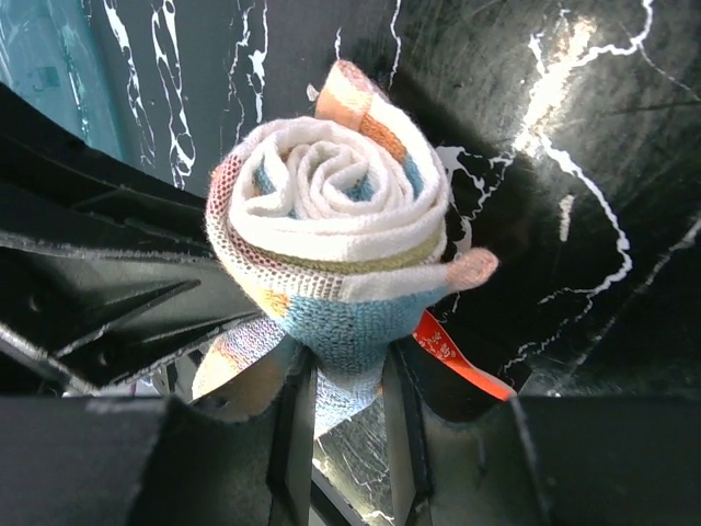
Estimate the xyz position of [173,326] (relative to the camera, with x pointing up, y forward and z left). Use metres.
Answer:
(-0.020, 0.147, 0.062)

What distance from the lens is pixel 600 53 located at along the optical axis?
85mm

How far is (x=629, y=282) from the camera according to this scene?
9.6 cm

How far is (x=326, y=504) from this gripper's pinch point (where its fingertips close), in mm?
172

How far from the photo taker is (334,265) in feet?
0.299

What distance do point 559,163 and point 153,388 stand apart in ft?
1.490

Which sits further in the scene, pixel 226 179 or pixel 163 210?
pixel 163 210

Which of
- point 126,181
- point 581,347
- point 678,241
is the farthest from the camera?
point 126,181

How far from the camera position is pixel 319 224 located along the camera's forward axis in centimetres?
9.0

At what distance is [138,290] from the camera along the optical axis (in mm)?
132

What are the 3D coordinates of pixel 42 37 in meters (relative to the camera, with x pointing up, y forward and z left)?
(0.167, 0.308, 0.227)

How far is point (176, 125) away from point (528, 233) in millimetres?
187

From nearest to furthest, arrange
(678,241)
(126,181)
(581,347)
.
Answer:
(678,241) → (581,347) → (126,181)

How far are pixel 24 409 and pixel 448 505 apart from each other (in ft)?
0.174

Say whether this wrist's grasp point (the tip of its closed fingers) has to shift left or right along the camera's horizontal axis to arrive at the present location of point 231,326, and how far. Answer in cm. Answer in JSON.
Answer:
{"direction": "left", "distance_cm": 4.1}

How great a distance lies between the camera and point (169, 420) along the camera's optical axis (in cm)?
3.7

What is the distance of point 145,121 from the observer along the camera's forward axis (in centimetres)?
24.6

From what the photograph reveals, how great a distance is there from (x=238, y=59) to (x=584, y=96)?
12.9 cm

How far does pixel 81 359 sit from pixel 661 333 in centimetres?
16.4

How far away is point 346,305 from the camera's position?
0.308 ft

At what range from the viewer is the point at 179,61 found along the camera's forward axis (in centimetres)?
19.7

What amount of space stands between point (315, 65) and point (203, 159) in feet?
0.320

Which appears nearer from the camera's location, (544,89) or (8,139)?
(544,89)

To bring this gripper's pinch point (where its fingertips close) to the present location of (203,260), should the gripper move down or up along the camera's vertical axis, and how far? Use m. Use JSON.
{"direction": "up", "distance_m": 0.022}

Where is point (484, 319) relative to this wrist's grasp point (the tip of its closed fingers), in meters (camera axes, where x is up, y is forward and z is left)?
(0.004, -0.022, -0.040)

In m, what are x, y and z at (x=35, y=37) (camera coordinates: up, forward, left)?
(0.171, 0.316, 0.238)

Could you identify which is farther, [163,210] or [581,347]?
[163,210]
